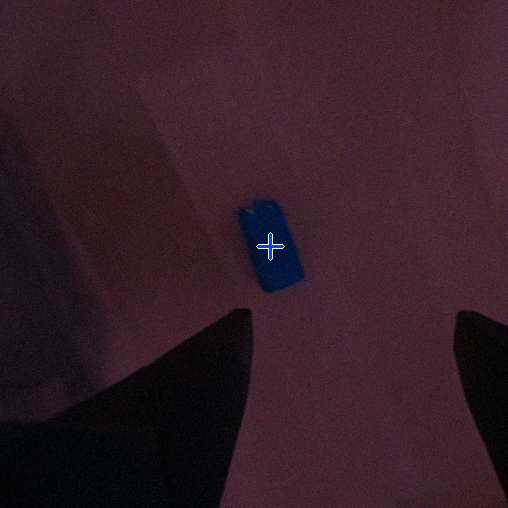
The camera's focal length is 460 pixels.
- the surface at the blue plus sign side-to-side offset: 3.0 cm left
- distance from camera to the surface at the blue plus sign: 19.6 cm
